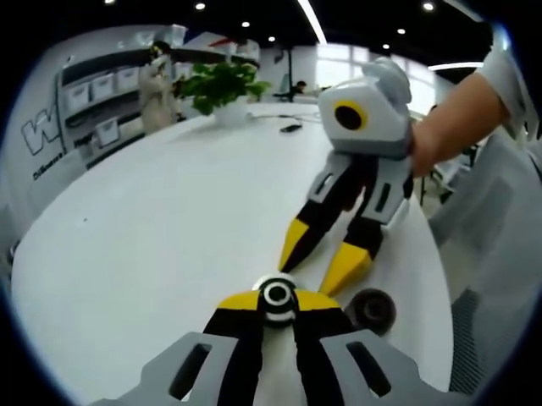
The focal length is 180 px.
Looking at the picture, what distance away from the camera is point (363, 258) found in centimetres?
10.8

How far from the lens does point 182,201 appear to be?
0.833 feet

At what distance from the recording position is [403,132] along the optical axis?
0.341 feet

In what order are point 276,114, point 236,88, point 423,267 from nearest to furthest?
point 423,267, point 236,88, point 276,114

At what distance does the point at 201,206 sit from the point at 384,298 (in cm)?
24.4

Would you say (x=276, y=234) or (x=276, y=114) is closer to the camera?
(x=276, y=234)

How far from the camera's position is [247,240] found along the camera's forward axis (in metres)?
0.193

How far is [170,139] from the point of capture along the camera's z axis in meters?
0.626

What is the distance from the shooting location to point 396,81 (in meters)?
0.089

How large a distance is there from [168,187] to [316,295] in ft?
1.027

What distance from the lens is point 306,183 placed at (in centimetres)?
28.6

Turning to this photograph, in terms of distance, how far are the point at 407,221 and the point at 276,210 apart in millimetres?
191

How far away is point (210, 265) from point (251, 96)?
710 mm

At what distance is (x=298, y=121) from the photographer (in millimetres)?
724

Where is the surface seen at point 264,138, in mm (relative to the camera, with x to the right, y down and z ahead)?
(-33, -209, 506)

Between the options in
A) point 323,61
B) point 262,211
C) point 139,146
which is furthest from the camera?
point 323,61

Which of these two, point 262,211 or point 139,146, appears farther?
point 139,146

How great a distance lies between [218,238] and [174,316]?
10.1 centimetres

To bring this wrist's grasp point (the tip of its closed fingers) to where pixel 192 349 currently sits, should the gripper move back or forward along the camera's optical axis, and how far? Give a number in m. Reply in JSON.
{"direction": "back", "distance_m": 0.071}

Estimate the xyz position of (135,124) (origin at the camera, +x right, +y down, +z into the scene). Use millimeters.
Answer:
(-1800, -1079, 1610)

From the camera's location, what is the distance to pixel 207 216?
0.738 ft

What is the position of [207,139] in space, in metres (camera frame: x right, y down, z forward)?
(-0.231, -0.234, 0.545)

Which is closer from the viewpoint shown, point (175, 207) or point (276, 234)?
point (276, 234)

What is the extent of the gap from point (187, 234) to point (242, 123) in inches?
25.53

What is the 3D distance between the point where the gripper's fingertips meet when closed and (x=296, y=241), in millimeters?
49

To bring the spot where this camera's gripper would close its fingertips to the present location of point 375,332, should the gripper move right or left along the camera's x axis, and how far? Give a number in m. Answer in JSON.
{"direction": "right", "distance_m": 0.068}

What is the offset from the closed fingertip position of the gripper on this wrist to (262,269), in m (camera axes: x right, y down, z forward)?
(-0.016, -0.001, 0.047)
